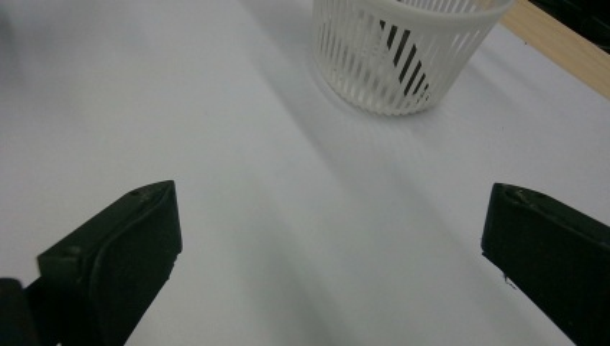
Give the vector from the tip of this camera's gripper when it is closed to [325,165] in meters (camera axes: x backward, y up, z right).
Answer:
(-0.112, 0.012, 0.007)

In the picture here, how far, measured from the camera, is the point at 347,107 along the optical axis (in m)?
0.252

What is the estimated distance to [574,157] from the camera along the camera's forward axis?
0.235 m

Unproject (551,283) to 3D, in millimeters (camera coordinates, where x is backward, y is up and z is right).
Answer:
(-71, -25, 56)

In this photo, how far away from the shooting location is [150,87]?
0.840ft

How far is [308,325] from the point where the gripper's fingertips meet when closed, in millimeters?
99

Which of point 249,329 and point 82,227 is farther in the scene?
point 249,329

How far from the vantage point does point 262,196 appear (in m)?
0.211

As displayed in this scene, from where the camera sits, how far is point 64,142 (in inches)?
8.93

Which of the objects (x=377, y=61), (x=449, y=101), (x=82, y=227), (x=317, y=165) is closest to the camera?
(x=82, y=227)

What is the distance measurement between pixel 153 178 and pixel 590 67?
41.9 centimetres

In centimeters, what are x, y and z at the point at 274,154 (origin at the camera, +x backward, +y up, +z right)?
(-22.7, 1.3, -2.2)

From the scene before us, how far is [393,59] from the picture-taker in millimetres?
198

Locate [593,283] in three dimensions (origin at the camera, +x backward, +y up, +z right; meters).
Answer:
(-0.063, -0.022, 0.058)

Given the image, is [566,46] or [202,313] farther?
[566,46]

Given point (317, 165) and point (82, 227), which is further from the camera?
point (317, 165)

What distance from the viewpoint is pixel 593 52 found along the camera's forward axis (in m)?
0.325

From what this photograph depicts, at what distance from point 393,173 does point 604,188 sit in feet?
0.500

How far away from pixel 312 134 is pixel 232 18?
0.158m

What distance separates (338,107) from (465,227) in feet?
0.416

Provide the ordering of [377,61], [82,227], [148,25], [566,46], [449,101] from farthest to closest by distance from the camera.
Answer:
1. [566,46]
2. [148,25]
3. [449,101]
4. [377,61]
5. [82,227]

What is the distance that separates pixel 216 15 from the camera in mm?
305

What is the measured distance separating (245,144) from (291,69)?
0.085 metres

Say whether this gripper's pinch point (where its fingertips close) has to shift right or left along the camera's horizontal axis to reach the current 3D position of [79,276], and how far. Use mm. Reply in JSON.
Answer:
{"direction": "left", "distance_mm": 47}

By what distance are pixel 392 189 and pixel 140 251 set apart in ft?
0.582

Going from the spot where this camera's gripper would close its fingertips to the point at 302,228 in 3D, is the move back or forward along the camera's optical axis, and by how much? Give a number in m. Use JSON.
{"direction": "forward", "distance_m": 0.089}

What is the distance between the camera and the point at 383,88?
222 millimetres
